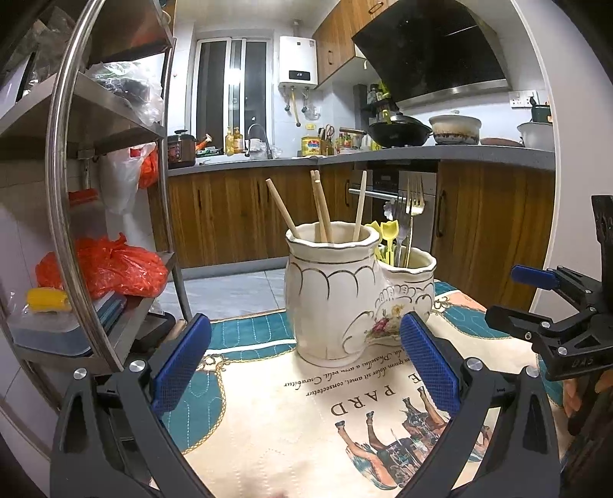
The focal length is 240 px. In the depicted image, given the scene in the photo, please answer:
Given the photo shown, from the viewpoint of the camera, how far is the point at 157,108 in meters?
0.426

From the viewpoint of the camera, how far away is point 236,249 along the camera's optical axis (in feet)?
5.216

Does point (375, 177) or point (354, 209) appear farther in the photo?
point (354, 209)

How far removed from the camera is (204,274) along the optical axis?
1572 millimetres

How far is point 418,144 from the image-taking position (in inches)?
42.01

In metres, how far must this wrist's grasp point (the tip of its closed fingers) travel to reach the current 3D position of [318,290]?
0.058

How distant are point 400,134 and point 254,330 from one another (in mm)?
1164

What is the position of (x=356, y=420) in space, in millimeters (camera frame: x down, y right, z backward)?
(140, 44, -155)

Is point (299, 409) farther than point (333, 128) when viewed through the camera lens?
No

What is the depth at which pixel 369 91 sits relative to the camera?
155.2 cm

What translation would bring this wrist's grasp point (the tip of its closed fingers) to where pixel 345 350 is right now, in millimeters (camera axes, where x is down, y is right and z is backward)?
(59, 40, -76)

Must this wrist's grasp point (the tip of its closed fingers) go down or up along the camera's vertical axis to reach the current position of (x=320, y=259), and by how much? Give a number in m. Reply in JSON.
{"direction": "up", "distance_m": 0.029}

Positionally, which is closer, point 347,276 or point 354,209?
point 347,276

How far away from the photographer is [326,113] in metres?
1.875

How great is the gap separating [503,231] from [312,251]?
1.829 feet

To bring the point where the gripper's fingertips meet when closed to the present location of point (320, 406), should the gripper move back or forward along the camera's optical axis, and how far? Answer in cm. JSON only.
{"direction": "forward", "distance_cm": 4.3}

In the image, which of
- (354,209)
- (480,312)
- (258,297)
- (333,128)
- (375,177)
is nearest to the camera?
(480,312)

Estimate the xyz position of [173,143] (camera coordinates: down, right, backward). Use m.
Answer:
(-0.744, -0.898, -1.327)

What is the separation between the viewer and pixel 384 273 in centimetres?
22.1

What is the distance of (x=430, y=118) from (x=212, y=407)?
1143mm

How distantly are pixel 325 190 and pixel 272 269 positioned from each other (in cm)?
67.3

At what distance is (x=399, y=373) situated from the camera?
202mm

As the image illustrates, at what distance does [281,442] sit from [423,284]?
0.644 ft

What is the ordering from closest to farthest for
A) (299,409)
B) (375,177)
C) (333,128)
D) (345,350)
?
1. (299,409)
2. (345,350)
3. (375,177)
4. (333,128)

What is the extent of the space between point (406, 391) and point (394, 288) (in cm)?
10.3

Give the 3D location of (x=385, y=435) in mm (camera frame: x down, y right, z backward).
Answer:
(145, 64, -136)

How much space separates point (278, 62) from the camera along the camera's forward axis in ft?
5.188
